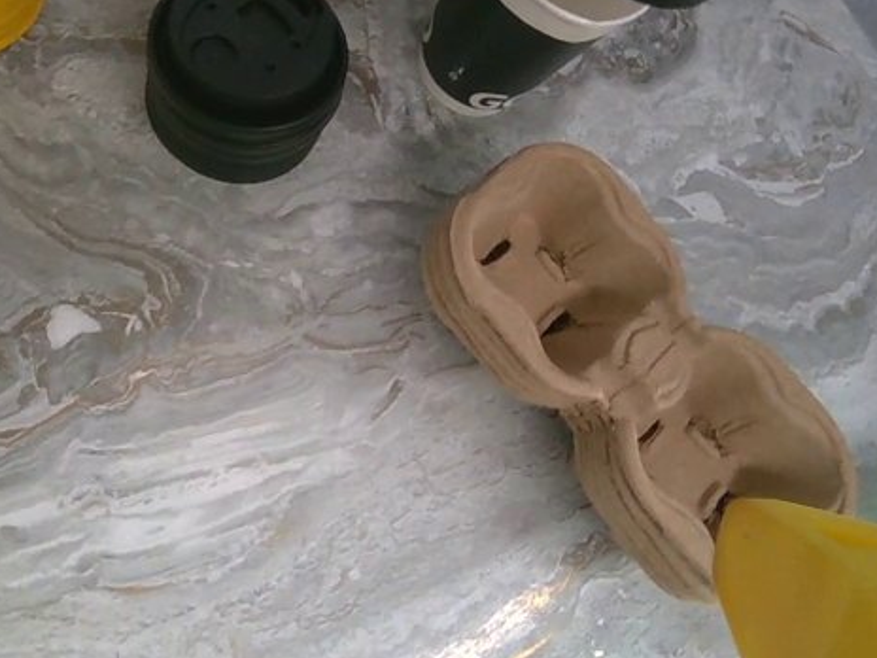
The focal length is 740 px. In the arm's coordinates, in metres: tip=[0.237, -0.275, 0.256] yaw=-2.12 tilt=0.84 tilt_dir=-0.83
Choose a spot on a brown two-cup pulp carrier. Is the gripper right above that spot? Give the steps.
Brown two-cup pulp carrier: pixel (626, 362)
Where the gripper would land: (173, 543)
Offset right in the image ≈ 0.177 m
Offset up in the image ≈ 0.073 m
Image right, in the arm's axes = (cos(yaw), sin(yaw)) = (cos(-2.12), sin(-2.12)) = (-0.522, -0.853)
Image up, in the arm's axes = (-sin(yaw), cos(yaw)) = (0.853, -0.522)
Move = offset right * image right + offset up * image up = 0.177 * (-0.522, -0.853) + 0.073 * (0.853, -0.522) = (-0.030, -0.189) m
Target = tip + move = (0.237, -0.275) + (-0.030, -0.189) = (0.207, -0.464) m
Distance to move = sqrt((-0.030)^2 + (-0.189)^2) = 0.191 m
Lined up (within 0.02 m)? 0.191 >= 0.02, so no
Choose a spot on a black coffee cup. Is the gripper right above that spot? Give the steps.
Black coffee cup: pixel (513, 12)
Where the gripper would land: (173, 543)
Offset right in the image ≈ 0.117 m
Offset up in the image ≈ 0.215 m
Image right, in the arm's axes = (cos(yaw), sin(yaw)) = (cos(-2.12), sin(-2.12)) = (-0.522, -0.853)
Image up, in the arm's axes = (-sin(yaw), cos(yaw)) = (0.853, -0.522)
Move = offset right * image right + offset up * image up = 0.117 * (-0.522, -0.853) + 0.215 * (0.853, -0.522) = (0.122, -0.212) m
Target = tip + move = (0.237, -0.275) + (0.122, -0.212) = (0.359, -0.487) m
Distance to move = sqrt(0.122^2 + (-0.212)^2) = 0.245 m
Lined up (within 0.02 m)? 0.245 >= 0.02, so no
